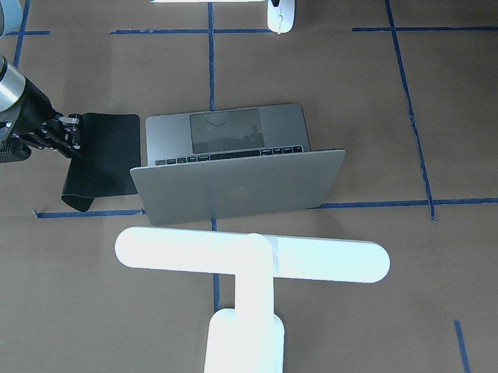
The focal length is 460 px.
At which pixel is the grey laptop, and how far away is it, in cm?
(253, 162), 65.5 cm
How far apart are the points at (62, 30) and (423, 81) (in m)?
0.768
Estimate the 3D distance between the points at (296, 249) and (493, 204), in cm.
56.8
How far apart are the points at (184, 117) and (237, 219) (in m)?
0.227
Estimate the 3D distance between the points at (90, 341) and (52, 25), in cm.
64.1
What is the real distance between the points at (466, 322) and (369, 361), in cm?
18.0
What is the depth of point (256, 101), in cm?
93.0
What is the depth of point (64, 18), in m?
0.995
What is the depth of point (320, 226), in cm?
83.4
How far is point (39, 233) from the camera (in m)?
0.809
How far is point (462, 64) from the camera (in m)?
0.993
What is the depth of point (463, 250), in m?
0.821
